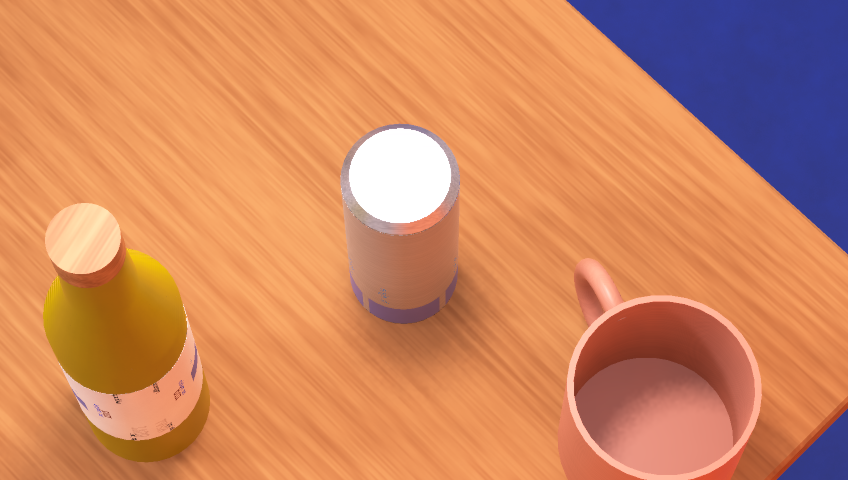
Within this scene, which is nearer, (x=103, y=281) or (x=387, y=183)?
(x=103, y=281)

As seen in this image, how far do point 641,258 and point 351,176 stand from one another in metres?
0.193

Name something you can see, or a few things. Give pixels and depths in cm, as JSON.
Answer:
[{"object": "can", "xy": [401, 222], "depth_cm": 106.3}, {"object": "mug", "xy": [655, 388], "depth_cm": 117.2}]

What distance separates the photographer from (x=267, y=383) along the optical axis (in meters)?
1.178

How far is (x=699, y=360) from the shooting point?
115.6 centimetres

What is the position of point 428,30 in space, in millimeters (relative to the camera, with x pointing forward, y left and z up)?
(1242, -2, 107)

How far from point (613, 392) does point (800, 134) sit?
90.1cm

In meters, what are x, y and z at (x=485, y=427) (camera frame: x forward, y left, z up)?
(1.170, -0.030, -0.090)

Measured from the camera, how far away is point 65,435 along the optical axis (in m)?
1.169

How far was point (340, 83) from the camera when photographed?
48.51 inches

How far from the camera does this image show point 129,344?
3.347 feet

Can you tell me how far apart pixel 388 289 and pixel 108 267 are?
21.0 centimetres

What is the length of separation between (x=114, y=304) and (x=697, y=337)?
0.289m

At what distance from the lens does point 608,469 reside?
42.49 inches

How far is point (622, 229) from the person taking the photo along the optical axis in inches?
47.41

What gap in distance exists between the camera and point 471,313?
46.83 inches

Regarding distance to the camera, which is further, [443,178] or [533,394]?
[533,394]

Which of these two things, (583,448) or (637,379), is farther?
(637,379)
